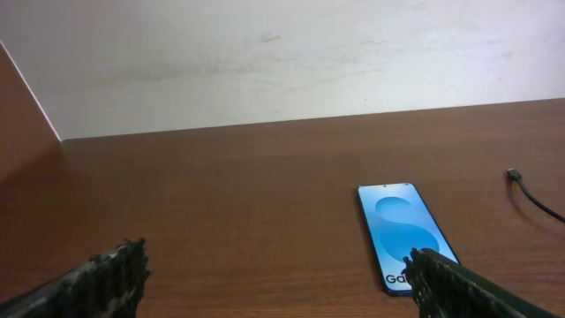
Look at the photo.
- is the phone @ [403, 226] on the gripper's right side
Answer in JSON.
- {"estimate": true}
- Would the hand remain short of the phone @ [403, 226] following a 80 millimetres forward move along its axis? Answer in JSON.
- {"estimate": true}
